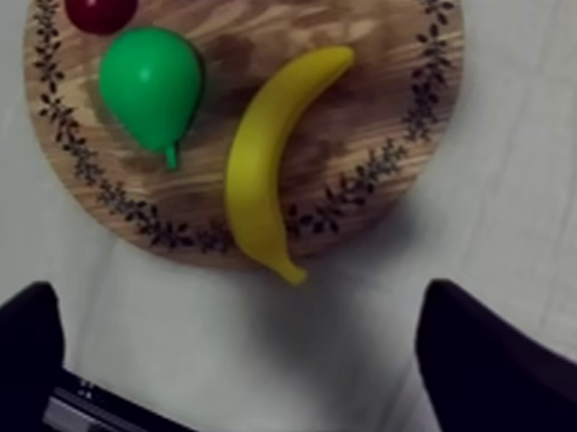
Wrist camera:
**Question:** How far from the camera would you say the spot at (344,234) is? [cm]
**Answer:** 35.4 cm

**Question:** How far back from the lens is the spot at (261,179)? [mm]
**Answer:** 329 mm

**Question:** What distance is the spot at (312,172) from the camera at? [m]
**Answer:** 0.358 m

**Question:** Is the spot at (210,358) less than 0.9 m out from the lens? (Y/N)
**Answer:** Y

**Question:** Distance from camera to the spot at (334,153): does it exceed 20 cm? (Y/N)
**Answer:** Y

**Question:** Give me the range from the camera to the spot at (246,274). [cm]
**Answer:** 37.7 cm

